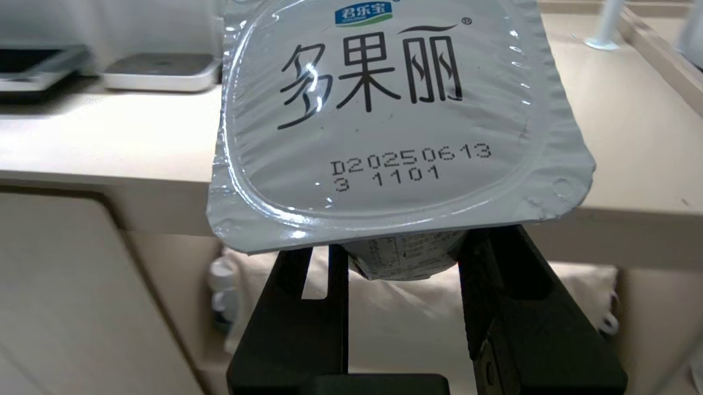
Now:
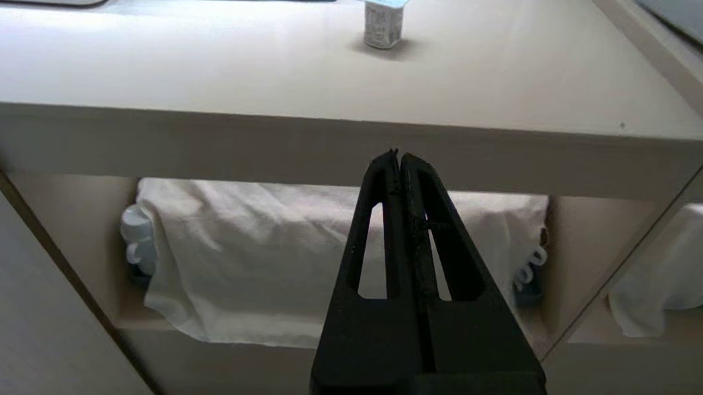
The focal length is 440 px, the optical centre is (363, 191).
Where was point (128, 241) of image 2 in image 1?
[214, 290]
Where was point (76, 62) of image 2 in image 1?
[189, 141]
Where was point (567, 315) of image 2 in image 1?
[643, 389]
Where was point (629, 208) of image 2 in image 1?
out of view
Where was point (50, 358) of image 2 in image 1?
[141, 392]
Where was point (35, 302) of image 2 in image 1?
[136, 341]
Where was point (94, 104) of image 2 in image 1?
[203, 179]
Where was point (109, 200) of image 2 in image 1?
[201, 252]
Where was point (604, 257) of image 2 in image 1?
[680, 329]
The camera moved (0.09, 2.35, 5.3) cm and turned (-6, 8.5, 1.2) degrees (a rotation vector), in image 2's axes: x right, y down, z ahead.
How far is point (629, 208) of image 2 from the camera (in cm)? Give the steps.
Same point in image 1: out of view, so can't triangulate
Depth by eye: about 60.9 cm
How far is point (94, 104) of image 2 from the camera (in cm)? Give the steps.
Same point in image 1: (203, 179)
Lens distortion: small
Corrected for the turn = (203, 179) rotated by (6, -8.5, -1.2) degrees = (122, 134)
Parallax in y = 134 - 104 = 30 px
Pixels from centre = 134 - 191 = -57 px
Depth = (focal length * move down - pixels from centre * move ahead) / parallax = (440 * 2.35 - (-57) * 5.3) / 30 = (1034 - (-302.1)) / 30 = 1336.1 / 30 = 44.5 cm
